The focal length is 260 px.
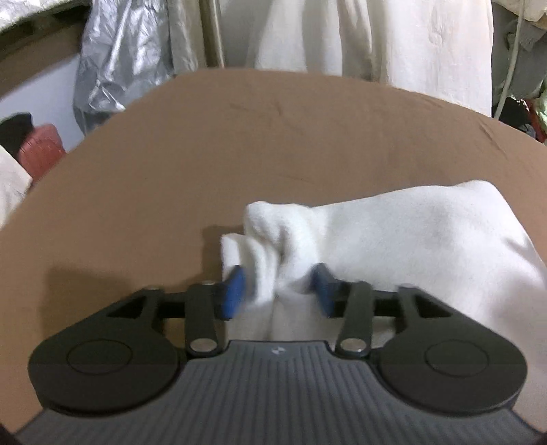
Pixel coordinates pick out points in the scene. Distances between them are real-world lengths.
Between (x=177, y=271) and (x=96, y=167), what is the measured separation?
22.0 centimetres

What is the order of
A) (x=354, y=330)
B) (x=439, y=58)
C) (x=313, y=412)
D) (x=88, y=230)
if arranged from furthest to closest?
(x=439, y=58), (x=88, y=230), (x=354, y=330), (x=313, y=412)

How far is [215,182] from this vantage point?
249 millimetres

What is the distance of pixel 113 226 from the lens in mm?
213

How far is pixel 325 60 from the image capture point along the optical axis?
660 millimetres

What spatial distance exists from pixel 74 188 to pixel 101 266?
15.0 centimetres

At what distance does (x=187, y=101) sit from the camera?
0.389 m

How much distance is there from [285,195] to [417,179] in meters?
0.152

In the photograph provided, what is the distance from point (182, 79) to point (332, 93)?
0.345 metres

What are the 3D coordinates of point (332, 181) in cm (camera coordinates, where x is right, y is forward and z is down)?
(5.6, 24.9, -4.4)

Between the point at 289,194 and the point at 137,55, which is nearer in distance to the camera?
the point at 289,194

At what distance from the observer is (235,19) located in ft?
2.971

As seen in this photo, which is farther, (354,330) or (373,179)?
(373,179)

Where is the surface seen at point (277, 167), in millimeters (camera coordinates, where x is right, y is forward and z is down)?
(1, 263, -60)

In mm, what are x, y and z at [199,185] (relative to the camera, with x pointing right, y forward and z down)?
(-77, 246, -40)

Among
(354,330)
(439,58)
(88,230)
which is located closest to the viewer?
(354,330)

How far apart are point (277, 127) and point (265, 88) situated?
154 mm

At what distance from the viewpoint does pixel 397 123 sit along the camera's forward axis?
12.97 inches

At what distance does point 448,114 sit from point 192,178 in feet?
1.491

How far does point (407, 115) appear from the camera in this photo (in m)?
0.347

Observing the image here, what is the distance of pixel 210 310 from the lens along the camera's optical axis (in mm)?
80

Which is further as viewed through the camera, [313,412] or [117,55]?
[117,55]

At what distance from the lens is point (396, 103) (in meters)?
0.377
